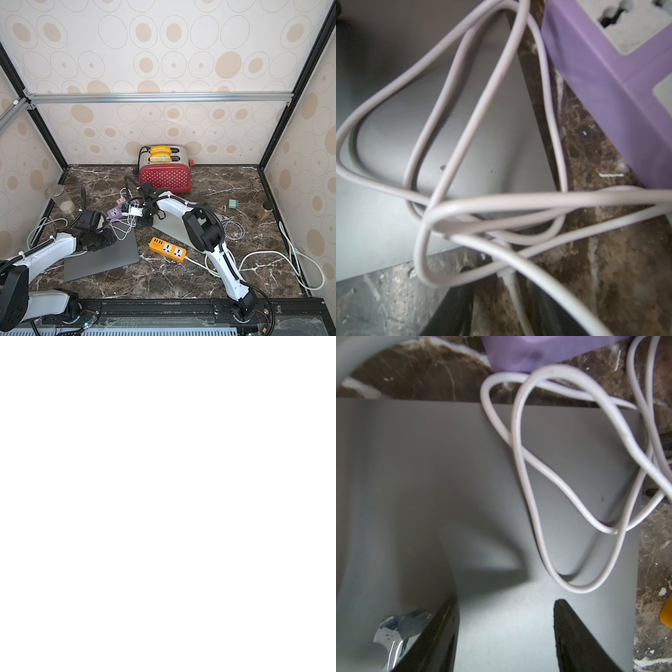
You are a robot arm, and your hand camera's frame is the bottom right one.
depth check: the dark grey laptop at pixel (x=383, y=481) beyond point (x=562, y=474)?
Answer: no
At what distance from the camera does point (x=588, y=655) appear, in millimetres?
Answer: around 61 millimeters
If I'm looking through this camera, how far away is point (x=397, y=394), in millimetres?
Answer: around 91 millimeters
Which would the camera see as farther away: point (x=444, y=622) or point (x=467, y=616)?
Answer: point (x=467, y=616)
How far back from the lens is point (x=613, y=569), in millimetres?
Answer: around 131 millimeters
What's the distance to point (x=595, y=429) from the camera position, in millimetres?
Answer: around 111 millimeters
